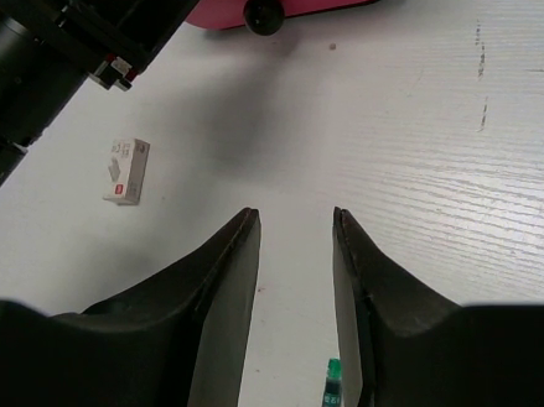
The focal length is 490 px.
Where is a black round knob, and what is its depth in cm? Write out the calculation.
Position in the image: (264, 14)
Opposite edges: (244, 14), (284, 14)
Size in the image = 284 − 244 = 40 px
Physical size ≈ 2.9 cm
Distance = focal length × physical size ÷ size in the image = 490 × 2.9 ÷ 40 = 35.5 cm
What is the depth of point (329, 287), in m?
0.309
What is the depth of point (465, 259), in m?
0.272
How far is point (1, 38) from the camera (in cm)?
24.1
